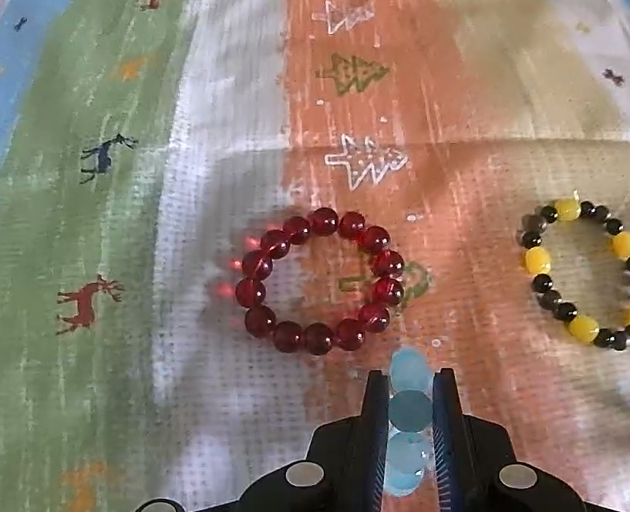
camera depth of the surface at x=398, y=448: 11 centimeters
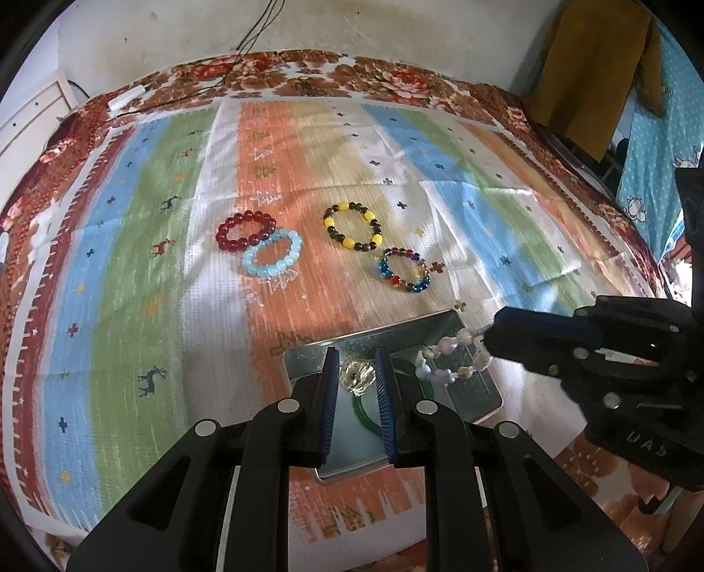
camera depth of the surface at x=287, y=264: 29 centimeters
